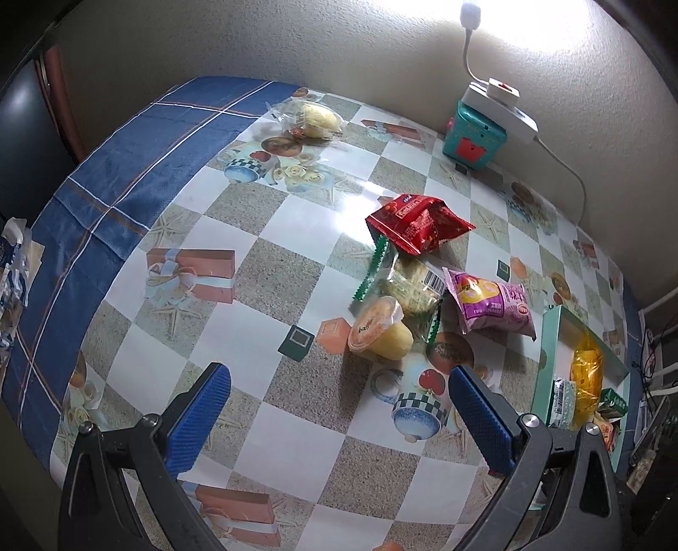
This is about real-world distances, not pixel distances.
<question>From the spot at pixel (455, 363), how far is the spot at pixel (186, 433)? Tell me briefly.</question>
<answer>20.9 cm or so.</answer>
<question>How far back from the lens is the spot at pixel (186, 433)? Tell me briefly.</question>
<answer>Looks like 6.6 cm.</answer>
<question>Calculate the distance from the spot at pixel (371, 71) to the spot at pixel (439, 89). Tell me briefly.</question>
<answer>Estimated: 11.2 cm.</answer>
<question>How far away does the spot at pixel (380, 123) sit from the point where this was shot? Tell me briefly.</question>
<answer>About 33.7 cm from the camera.</answer>
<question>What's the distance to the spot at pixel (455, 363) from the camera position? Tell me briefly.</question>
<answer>Approximately 20.6 cm.</answer>
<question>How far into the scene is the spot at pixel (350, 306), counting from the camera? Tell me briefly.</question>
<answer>Close to 21.1 cm.</answer>
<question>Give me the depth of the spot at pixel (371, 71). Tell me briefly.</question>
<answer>Roughly 30.6 cm from the viewpoint.</answer>
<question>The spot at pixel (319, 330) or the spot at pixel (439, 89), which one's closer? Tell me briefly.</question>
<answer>That's the spot at pixel (319, 330).</answer>
